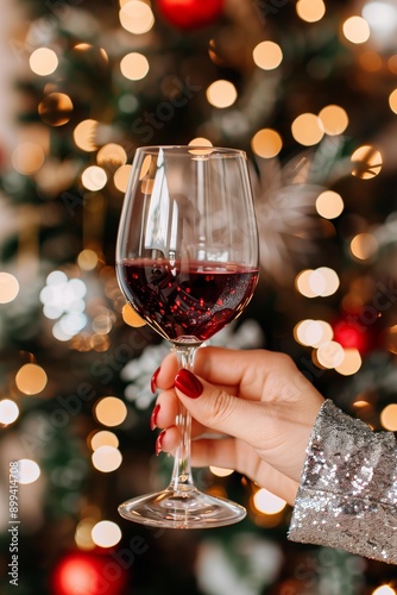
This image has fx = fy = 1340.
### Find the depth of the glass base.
78.3 centimeters

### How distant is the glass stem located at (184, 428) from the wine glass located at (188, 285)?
10.7 centimeters

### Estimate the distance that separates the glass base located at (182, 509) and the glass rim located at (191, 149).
20.9 centimeters

